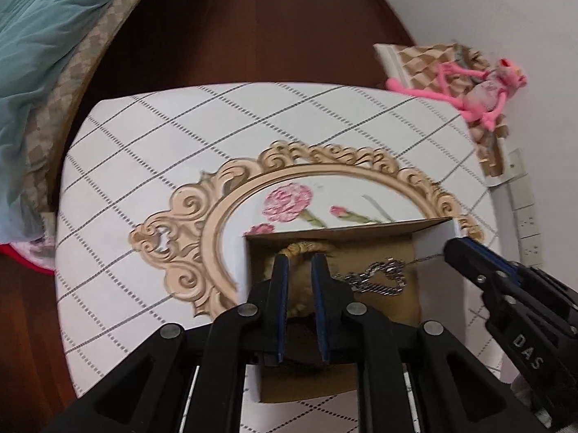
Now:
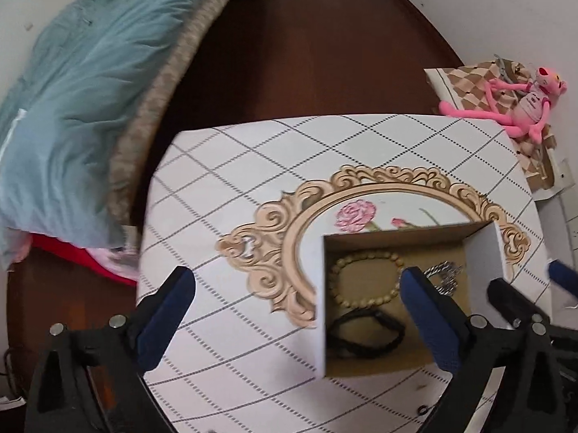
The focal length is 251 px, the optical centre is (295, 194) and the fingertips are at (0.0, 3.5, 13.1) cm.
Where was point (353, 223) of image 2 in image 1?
[284, 212]
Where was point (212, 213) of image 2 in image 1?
[124, 199]
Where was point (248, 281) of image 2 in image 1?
[165, 280]
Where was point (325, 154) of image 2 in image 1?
[254, 127]
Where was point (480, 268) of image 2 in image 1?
[433, 266]
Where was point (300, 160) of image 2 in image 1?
[224, 135]
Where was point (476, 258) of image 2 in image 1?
[428, 255]
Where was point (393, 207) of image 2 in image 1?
[333, 193]
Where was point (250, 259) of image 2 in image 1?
[166, 254]
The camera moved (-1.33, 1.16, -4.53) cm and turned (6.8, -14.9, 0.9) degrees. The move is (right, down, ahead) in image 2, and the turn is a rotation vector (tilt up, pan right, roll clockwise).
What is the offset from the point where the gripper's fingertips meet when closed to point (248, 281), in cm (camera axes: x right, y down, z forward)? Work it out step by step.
In image 1: (165, 280)
Lens distortion: too large to triangulate
Estimated depth ~ 26.0 cm
Right of the camera ~ -5.2 cm
Down from the camera ~ 9.5 cm
From the fingertips = (right, down, depth) - fingertips = (-5.2, 9.5, 26.0) - (0.0, 3.5, 13.1) = (-5.2, 6.0, 12.9) cm
Would closing now pinch that exact spot? no
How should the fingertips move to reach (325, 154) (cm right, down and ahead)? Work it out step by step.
In image 1: (254, 127)
Lens distortion: small
With the camera's turn undone = (254, 127) rotated by (-6.8, 14.9, -0.9) degrees = (319, 159)
Parallax in x = 319 - 325 = -6 px, too small to triangulate
Estimated depth ~ 31.7 cm
Right of the camera = (x - centre x) * depth / focal length = (325 - 295) * 31.7 / 251 = 3.8 cm
Down from the camera = (y - centre y) * depth / focal length = (154 - 194) * 31.7 / 251 = -5.1 cm
From the fingertips = (right, down, depth) - fingertips = (3.8, -5.1, 31.7) - (0.0, 3.5, 13.1) = (3.8, -8.6, 18.6) cm
Would closing now pinch that exact spot? no
